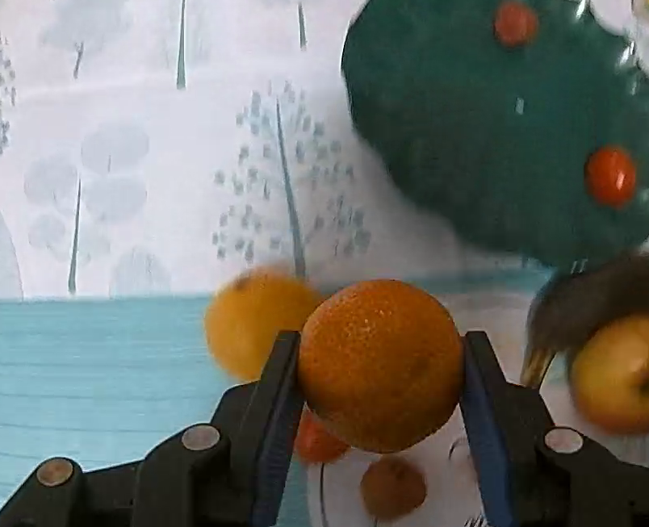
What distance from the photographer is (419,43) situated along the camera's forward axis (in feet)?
1.000

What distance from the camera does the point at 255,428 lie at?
82 millimetres

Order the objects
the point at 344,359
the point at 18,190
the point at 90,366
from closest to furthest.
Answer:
the point at 344,359 → the point at 90,366 → the point at 18,190

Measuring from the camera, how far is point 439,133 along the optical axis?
288 millimetres

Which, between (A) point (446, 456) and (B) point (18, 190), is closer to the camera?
(A) point (446, 456)

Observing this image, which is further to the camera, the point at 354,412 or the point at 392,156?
the point at 392,156

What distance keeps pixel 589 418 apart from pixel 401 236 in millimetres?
144

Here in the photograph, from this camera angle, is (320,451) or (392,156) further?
(392,156)

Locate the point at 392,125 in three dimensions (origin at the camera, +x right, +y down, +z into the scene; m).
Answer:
(0.038, -0.078, 0.274)

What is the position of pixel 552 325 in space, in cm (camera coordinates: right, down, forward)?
(11.8, 3.4, 23.9)

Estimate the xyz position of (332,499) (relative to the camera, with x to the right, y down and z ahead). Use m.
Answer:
(0.002, 0.117, 0.227)

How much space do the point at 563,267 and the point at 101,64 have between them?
1.030 feet

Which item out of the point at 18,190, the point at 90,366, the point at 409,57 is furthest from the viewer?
the point at 409,57

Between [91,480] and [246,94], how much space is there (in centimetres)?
25.8

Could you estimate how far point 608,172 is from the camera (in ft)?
0.864

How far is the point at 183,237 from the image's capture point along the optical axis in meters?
0.261

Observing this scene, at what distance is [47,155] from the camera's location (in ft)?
0.881

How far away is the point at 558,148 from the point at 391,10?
0.144m

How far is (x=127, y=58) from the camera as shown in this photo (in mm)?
294

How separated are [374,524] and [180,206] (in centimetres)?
19.6

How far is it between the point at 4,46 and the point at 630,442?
0.503m

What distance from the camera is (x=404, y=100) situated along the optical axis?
290 millimetres

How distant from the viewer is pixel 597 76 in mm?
311
